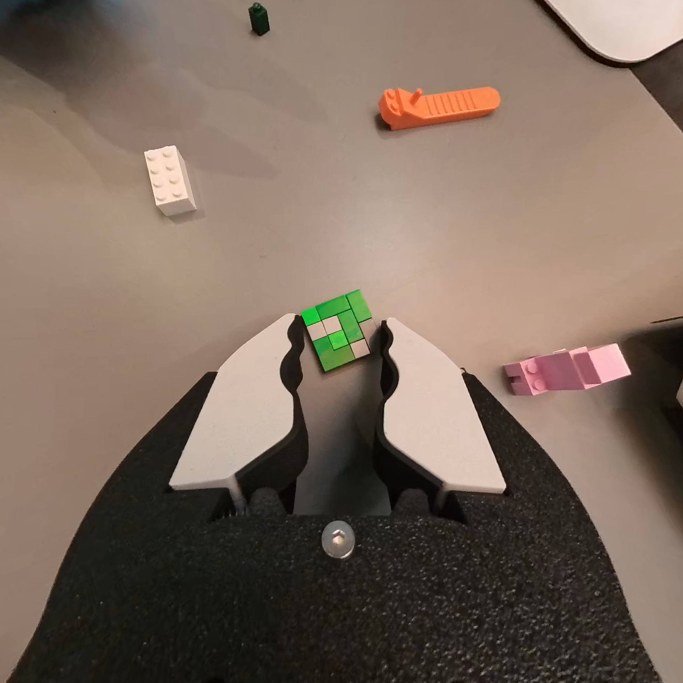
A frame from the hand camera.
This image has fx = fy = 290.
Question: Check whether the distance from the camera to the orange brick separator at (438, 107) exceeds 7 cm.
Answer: Yep

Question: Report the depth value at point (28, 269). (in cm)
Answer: Looks like 14.5 cm.

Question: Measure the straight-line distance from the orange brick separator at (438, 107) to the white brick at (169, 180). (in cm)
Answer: ~15.5 cm

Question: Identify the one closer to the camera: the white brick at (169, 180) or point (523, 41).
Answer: The white brick at (169, 180).

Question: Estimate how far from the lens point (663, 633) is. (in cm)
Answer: Approximately 12.6 cm.

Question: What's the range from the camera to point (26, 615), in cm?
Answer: 11.8 cm, roughly.

